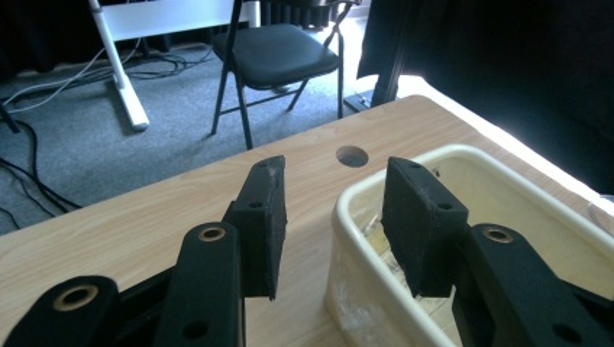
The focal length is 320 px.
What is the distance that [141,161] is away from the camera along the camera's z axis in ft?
4.159

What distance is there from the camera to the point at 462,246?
74 mm

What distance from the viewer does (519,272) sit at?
0.058 m

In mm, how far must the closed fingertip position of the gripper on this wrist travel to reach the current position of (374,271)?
96

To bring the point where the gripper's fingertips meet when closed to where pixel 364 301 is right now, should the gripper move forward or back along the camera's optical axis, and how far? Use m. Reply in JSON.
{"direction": "forward", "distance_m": 0.102}

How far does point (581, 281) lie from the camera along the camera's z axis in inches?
8.95

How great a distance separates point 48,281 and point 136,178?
97.9 cm

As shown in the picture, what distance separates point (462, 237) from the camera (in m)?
0.074

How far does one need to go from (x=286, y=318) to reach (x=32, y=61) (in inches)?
77.92

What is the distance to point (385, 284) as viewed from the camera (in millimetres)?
183

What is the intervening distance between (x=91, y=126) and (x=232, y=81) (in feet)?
2.306

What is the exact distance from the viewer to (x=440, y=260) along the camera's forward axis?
0.253ft

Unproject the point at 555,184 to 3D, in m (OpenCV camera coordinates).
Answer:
(0.373, 0.016, 0.468)

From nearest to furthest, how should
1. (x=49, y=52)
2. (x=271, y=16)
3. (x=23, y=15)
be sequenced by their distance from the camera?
(x=23, y=15), (x=49, y=52), (x=271, y=16)

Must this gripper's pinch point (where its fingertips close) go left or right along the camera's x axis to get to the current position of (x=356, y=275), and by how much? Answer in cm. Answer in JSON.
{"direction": "right", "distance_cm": 2.3}

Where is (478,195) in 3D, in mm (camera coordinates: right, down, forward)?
(152, 20, 278)

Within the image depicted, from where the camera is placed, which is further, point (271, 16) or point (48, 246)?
point (271, 16)

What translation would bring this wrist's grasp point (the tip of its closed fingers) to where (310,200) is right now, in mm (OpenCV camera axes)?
(-5, 27, 298)

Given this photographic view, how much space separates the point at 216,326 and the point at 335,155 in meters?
0.435

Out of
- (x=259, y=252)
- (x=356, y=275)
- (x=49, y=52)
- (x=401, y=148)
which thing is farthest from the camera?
(x=49, y=52)

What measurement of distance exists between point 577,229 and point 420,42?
1.326 metres

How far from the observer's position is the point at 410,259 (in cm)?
8.5

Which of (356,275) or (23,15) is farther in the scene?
(23,15)

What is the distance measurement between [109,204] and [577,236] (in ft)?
1.520

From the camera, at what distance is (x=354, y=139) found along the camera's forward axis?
0.508m

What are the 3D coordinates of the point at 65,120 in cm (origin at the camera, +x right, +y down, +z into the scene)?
(-108.9, -24.1, 140.7)

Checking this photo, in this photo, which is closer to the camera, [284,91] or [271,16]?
[284,91]
